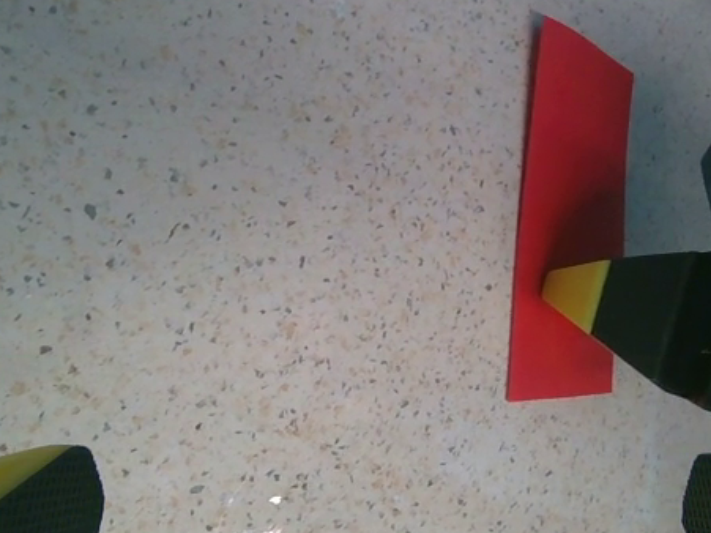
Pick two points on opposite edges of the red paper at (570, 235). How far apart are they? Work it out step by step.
Actual size: about 19.3 cm
Opposite edges: (557, 395), (586, 42)
Size in pixels = sqrt((586 - 557)^2 + (395 - 42)^2) = 354 px
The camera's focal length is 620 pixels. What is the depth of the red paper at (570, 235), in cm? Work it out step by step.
Depth = focal length * actual size / size in pixels = 620 * 19.3 / 354 = 33.8 cm
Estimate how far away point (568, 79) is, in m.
0.327
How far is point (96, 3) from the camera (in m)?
0.175
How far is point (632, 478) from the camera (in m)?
0.380
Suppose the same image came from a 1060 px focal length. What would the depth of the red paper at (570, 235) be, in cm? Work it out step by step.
Depth = focal length * actual size / size in pixels = 1060 * 19.3 / 354 = 57.8 cm
